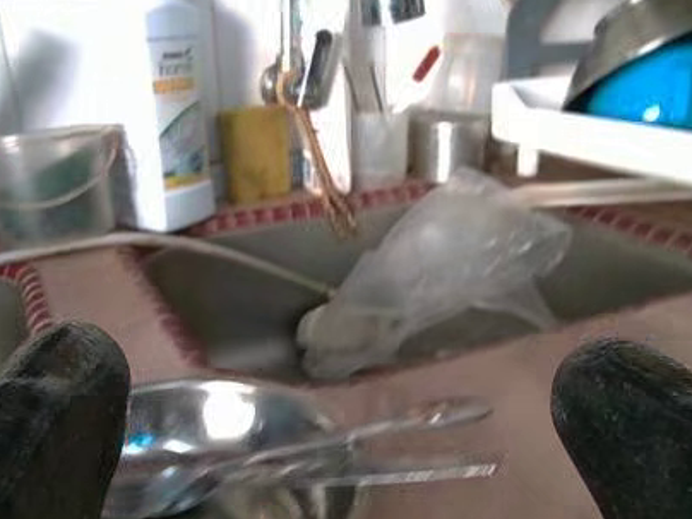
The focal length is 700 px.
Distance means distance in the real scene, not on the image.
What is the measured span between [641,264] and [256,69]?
406mm

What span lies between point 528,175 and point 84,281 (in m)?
0.483

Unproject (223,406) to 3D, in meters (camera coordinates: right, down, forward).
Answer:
(-0.054, 0.064, 0.295)

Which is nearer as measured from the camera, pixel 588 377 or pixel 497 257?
pixel 588 377

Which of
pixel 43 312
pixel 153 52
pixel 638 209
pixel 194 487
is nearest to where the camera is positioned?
pixel 194 487

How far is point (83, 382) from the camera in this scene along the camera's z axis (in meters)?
0.080

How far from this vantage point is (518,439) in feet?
1.006

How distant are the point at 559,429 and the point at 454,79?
68.9 cm

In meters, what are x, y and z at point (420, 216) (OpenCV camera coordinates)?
(0.071, -0.041, 0.690)

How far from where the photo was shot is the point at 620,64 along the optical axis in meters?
0.699

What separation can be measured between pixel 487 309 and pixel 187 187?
0.991 ft

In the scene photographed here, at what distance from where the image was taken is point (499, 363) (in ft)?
1.225

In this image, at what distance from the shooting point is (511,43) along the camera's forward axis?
77.3cm

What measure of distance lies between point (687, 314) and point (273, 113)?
42.4 cm

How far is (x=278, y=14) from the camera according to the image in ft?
2.304

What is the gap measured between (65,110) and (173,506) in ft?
1.577

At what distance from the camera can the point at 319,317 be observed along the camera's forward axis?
67.1 cm

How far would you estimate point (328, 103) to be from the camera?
684mm

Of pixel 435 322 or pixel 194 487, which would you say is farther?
pixel 435 322

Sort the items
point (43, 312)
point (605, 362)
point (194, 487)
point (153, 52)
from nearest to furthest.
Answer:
point (605, 362) → point (194, 487) → point (43, 312) → point (153, 52)

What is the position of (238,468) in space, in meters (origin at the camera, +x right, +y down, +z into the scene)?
(-0.042, 0.082, 0.265)

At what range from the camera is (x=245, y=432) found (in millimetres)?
288

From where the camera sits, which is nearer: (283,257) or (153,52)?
(153,52)
